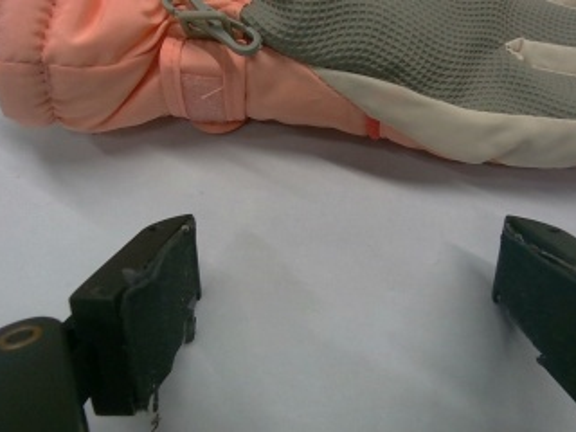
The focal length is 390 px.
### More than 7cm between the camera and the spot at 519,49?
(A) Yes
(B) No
A

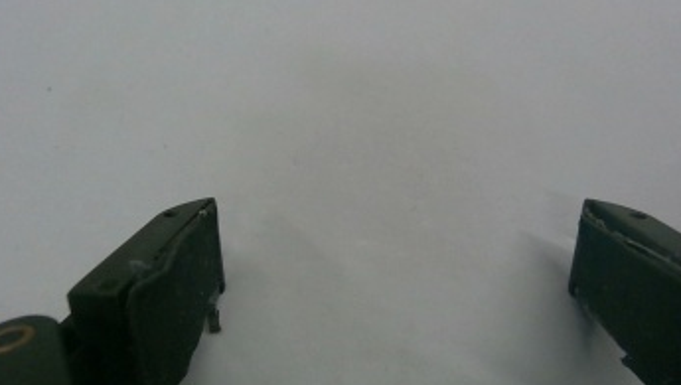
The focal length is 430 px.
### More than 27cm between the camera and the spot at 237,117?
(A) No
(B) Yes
A

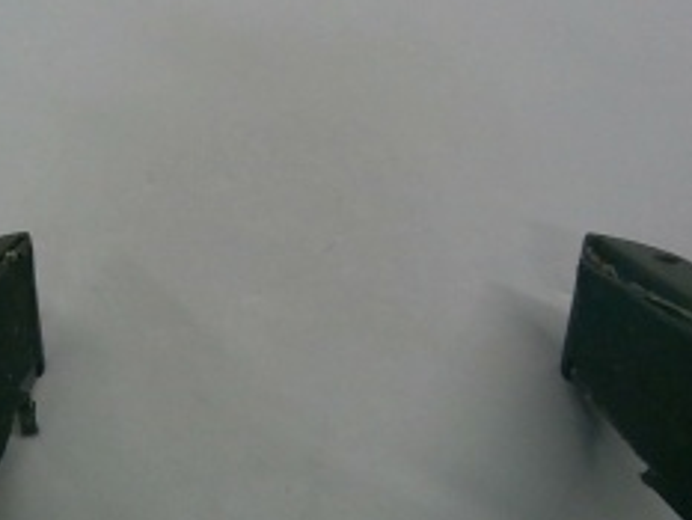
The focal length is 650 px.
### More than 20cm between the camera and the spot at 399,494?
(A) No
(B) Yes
A

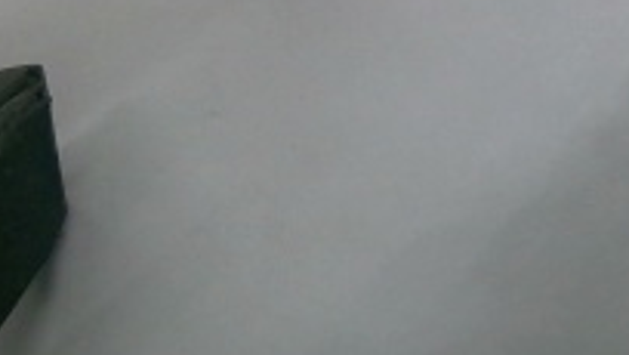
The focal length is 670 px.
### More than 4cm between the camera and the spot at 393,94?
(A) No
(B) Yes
B

